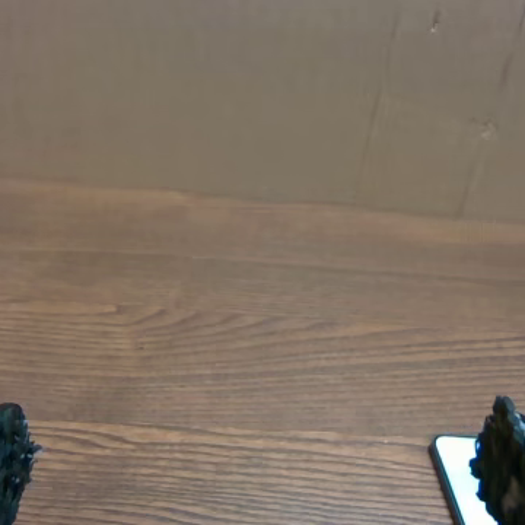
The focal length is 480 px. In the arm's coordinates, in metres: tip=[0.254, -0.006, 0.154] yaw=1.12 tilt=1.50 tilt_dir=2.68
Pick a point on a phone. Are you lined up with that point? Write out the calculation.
Phone: at (452, 446)
Going straight down, the gripper lands: below the image
Error right in the image: about 0.140 m
Error up in the image: about 0.136 m
Image right, in the arm's axes = (cos(yaw), sin(yaw)) = (cos(1.12), sin(1.12)) = (0.436, 0.900)
Image up, in the arm's axes = (-sin(yaw), cos(yaw)) = (-0.900, 0.436)
Move = error right * image right + error up * image up = 0.140 * (0.436, 0.900) + 0.136 * (-0.900, 0.436) = (-0.061, 0.185) m
Goal = tip + move = (0.254, -0.006) + (-0.061, 0.185) = (0.193, 0.179) m
Length of the move = sqrt((-0.061)^2 + 0.185^2) = 0.195 m
Lined up (within 0.02 m)? 0.195 >= 0.02, so no
